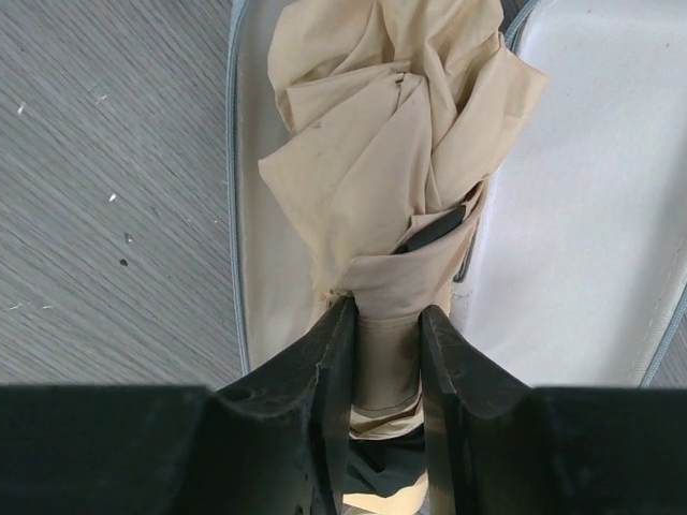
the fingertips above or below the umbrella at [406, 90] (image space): below
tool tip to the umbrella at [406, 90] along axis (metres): 0.026
